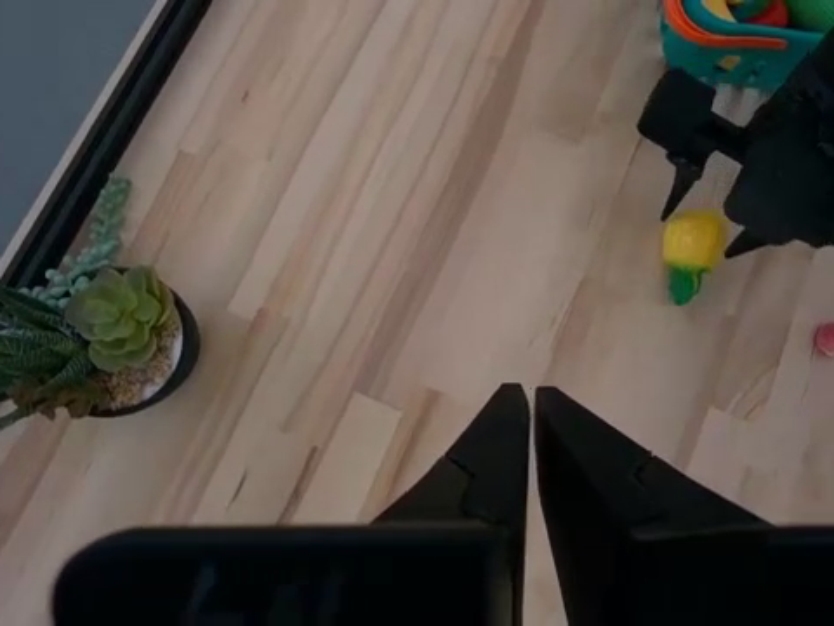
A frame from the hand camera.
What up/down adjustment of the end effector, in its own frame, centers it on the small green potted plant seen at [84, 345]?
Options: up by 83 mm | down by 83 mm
down by 83 mm
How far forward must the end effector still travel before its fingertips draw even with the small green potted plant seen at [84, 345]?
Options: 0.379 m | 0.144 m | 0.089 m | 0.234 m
0.234 m
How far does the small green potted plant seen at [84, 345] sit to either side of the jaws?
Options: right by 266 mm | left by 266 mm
left by 266 mm
